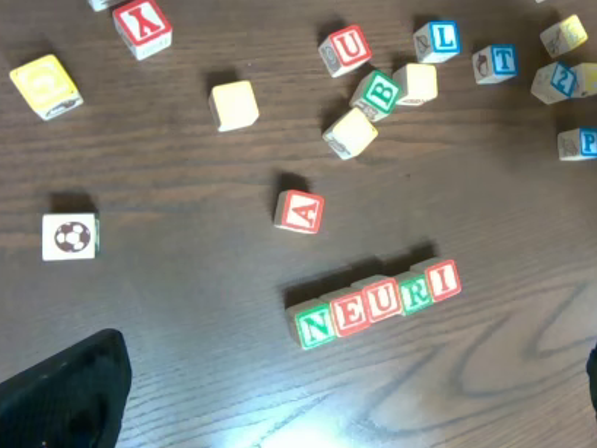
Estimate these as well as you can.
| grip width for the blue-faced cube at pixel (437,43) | 4.2 centimeters |
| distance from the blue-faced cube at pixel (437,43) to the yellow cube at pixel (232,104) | 19.7 centimeters |
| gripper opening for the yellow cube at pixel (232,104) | 3.3 centimeters |
